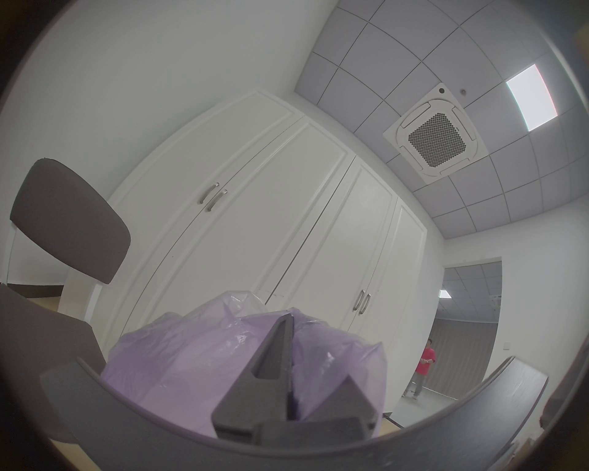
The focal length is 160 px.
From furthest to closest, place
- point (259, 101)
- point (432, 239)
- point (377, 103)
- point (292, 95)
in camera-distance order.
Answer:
point (432, 239)
point (292, 95)
point (377, 103)
point (259, 101)

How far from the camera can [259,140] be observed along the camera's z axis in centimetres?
68.1

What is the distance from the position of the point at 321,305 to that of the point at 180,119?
3.552 ft

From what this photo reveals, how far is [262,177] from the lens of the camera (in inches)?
25.51

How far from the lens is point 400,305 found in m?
0.768

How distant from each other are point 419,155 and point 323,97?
1343mm

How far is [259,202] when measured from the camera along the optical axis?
623 mm

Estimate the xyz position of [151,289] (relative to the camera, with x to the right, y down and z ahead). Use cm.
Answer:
(-50.8, 19.1, 43.0)

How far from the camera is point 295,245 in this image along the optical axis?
2.088 ft

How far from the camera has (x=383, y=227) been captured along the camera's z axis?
82.3 cm

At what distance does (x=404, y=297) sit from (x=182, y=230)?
116.4cm

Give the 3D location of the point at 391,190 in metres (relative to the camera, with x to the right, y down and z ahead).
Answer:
(0.629, -0.294, 0.908)

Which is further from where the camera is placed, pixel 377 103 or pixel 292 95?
pixel 292 95

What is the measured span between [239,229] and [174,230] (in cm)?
24.8

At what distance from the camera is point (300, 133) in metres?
0.770

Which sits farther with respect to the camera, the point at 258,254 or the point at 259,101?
the point at 259,101

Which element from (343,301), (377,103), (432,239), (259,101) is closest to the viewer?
(343,301)

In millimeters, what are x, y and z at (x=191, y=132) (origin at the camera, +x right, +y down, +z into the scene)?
(-481, -487, 582)

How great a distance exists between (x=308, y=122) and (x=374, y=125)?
4.299 ft

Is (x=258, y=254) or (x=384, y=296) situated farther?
(x=384, y=296)

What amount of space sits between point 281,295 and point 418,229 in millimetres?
1032

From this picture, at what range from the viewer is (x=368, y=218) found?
0.796 m

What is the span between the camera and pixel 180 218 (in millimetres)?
513
